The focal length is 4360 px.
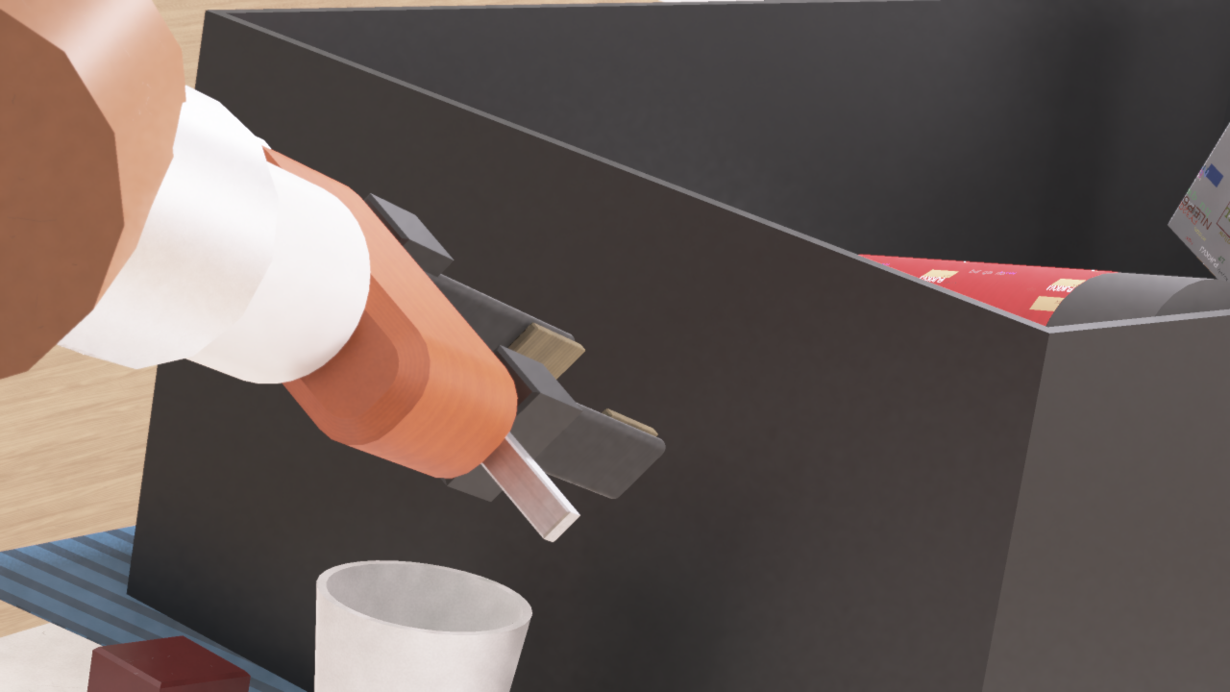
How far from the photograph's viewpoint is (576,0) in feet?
22.011

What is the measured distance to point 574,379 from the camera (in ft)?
4.665

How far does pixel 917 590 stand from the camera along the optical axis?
132.0 centimetres

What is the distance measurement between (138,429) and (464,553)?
2.717m

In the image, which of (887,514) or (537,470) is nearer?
(537,470)

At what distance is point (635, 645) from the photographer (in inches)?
55.50

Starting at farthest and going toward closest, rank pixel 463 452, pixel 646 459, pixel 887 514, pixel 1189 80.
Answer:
pixel 1189 80, pixel 887 514, pixel 646 459, pixel 463 452

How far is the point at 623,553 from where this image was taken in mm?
1411

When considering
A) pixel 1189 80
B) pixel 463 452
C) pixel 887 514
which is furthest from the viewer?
pixel 1189 80

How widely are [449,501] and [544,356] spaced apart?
461 millimetres

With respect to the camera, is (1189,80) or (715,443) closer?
(715,443)

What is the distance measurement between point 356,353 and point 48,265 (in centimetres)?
14.7

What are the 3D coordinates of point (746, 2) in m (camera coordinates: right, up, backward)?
(0.052, 0.137, -1.733)

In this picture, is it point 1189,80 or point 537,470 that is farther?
point 1189,80

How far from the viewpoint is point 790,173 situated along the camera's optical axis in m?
1.778

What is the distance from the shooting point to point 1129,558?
1.336 metres

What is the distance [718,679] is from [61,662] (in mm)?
265

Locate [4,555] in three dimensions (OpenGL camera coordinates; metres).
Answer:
(-0.227, -0.078, -1.622)

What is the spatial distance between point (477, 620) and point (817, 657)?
12.1 centimetres

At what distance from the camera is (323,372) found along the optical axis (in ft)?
2.852

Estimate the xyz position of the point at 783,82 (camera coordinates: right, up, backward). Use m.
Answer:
(0.068, 0.106, -1.759)

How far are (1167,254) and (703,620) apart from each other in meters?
0.637

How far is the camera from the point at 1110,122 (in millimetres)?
1913
